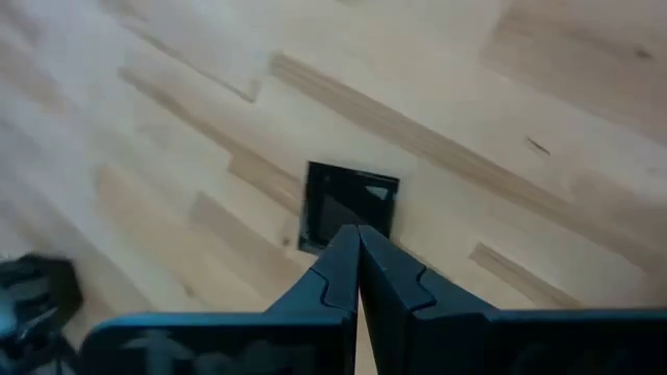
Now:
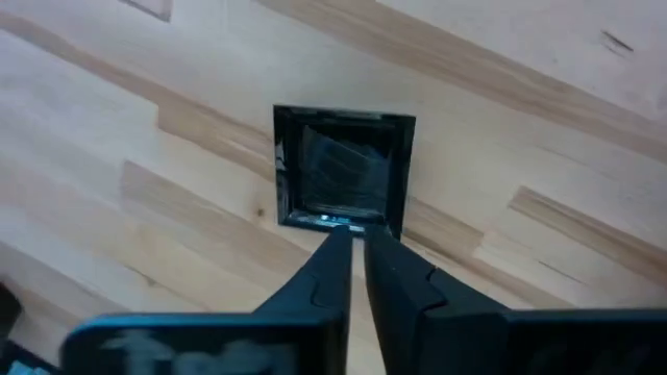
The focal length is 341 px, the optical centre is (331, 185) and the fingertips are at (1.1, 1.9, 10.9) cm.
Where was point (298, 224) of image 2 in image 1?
[310, 249]
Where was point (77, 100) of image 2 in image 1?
[181, 146]
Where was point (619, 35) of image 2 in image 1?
[538, 141]
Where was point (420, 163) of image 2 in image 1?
[404, 216]
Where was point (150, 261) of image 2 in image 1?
[195, 275]
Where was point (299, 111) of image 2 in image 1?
[325, 167]
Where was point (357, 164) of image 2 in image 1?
[359, 209]
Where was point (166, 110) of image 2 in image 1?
[237, 159]
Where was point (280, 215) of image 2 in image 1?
[300, 242]
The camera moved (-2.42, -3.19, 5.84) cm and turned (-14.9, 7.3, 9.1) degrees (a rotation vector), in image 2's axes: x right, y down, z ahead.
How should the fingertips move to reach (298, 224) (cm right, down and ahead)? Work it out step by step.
Match in image 1: (310, 249)
Lens distortion: small
Corrected for the turn = (310, 249) rotated by (14.9, -7.3, -9.1) degrees = (270, 166)
Disparity in y = 166 − 224 = -58 px
Pixels from centre = 166 − 185 = -19 px
Depth = (focal length × move down − pixels from centre × move ahead) ÷ disparity = (341 × (-3.19) − (-19) × 5.84) ÷ (-58) = (-1087.79 − (-110.96)) ÷ (-58) = -976.83 ÷ (-58) = 16.8 cm
Right of the camera = (x − centre x) × depth ÷ focal length = (298 − 331) × 16.8 ÷ 341 = -1.6 cm
Down from the camera = (y − centre y) × depth ÷ focal length = (224 − 185) × 16.8 ÷ 341 = 1.9 cm
From the fingertips = (right, down, depth) − fingertips = (-1.6, 1.9, 16.8) − (1.1, 1.9, 10.9) = (-2.7, 0.0, 5.9) cm
Is that point where the fingertips would close? no
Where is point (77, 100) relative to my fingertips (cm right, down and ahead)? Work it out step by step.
Match in image 1: (181, 146)
Lens distortion: small
Corrected for the turn = (181, 146) rotated by (14.9, -7.3, -9.1) degrees = (102, 77)
Disparity in x = 102 − 77 = 25 px
Pixels from centre = 102 − 331 = -229 px
Depth = (focal length × move right − pixels from centre × move ahead) ÷ disparity = (341 × (-2.42) − (-229) × 5.84) ÷ 25 = (-825.22 − (-1337.36)) ÷ 25 = 512.14 ÷ 25 = 20.5 cm
Right of the camera ≈ -15.5 cm
Down from the camera ≈ -5.2 cm
From the fingertips = (right, down, depth) − fingertips = (-15.5, -5.2, 20.5) − (1.1, 1.9, 10.9) = (-16.6, -7.1, 9.6) cm
Is that point where the fingertips would close? no
